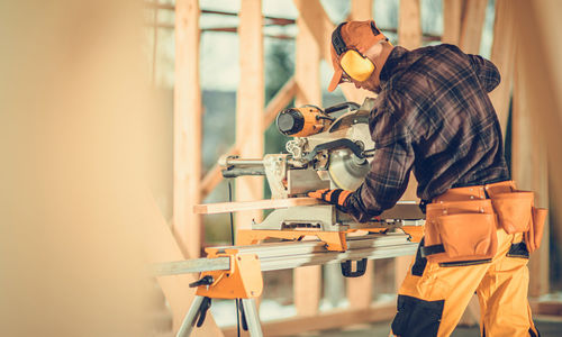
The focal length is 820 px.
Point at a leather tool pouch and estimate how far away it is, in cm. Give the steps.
Location: (460, 231)
Opposite edges: (425, 238), (496, 225)
Size in pixels = √((496 - 425)² + (238 - 225)²) = 72 px
True size ≈ 23.9 cm
Depth = focal length · true size / size in pixels = 820 · 23.9 / 72 = 272.2 cm
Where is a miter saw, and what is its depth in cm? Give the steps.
Location: (318, 169)
Opposite edges: (224, 157), (422, 213)
Size in pixels = √((422 - 224)² + (213 - 157)²) = 206 px
True size ≈ 80.3 cm
Depth = focal length · true size / size in pixels = 820 · 80.3 / 206 = 319.6 cm
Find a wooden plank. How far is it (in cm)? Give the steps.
Location: (253, 205)
Opposite edges: (193, 209), (322, 201)
Size in pixels = √((322 - 193)² + (209 - 201)²) = 129 px
True size ≈ 48.4 cm
Depth = focal length · true size / size in pixels = 820 · 48.4 / 129 = 307.7 cm
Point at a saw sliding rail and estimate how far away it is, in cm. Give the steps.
Location: (297, 254)
Opposite edges: (153, 267), (416, 243)
Size in pixels = √((416 - 153)² + (267 - 243)²) = 264 px
True size ≈ 93.4 cm
Depth = focal length · true size / size in pixels = 820 · 93.4 / 264 = 290.1 cm
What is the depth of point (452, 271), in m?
2.72
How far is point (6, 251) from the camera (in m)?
2.25
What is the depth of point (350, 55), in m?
2.92
